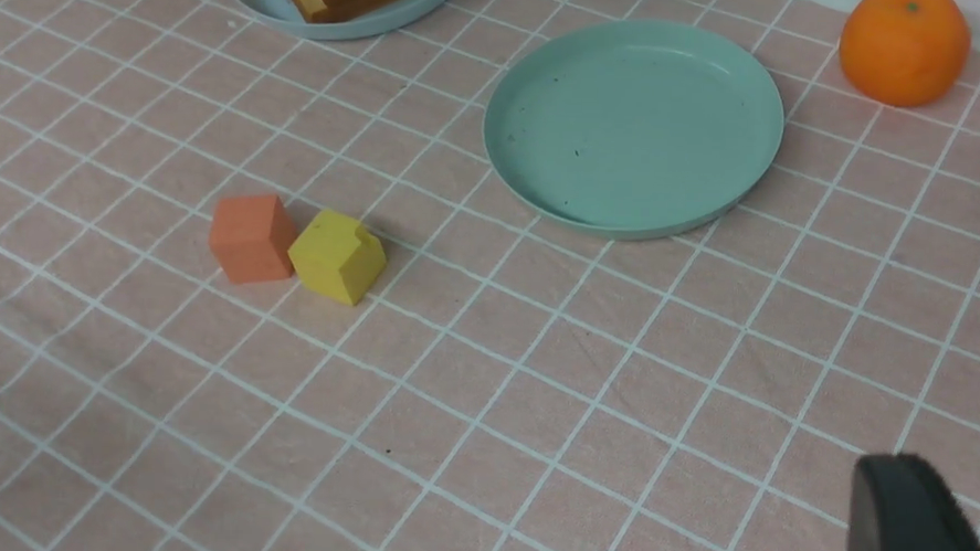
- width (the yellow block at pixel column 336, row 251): 5 cm
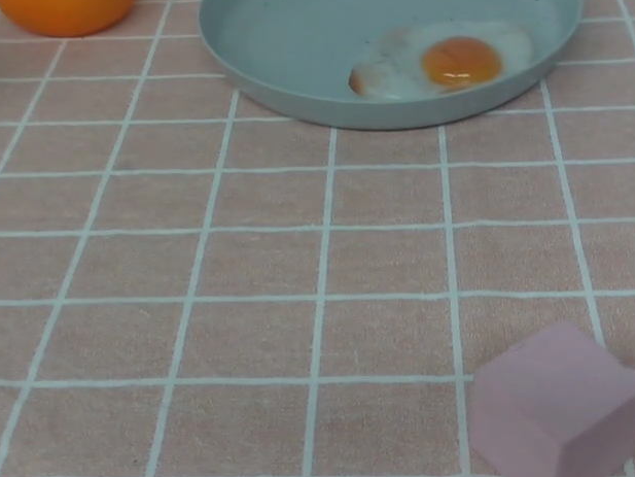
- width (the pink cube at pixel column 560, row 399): 5 cm
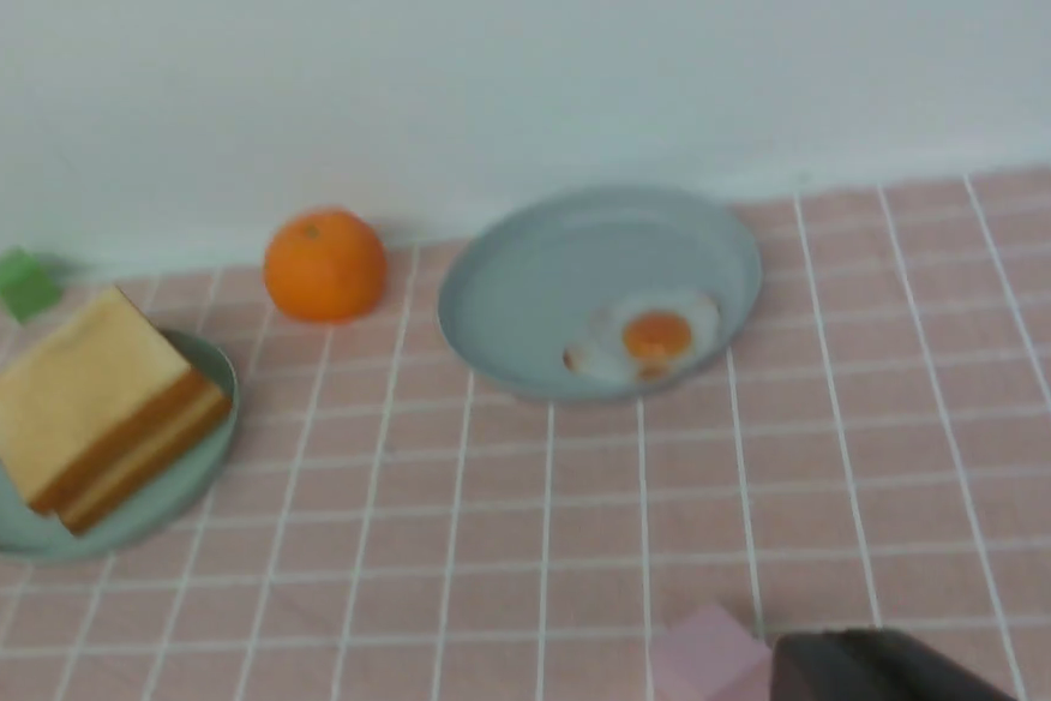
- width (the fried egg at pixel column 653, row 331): 7 cm
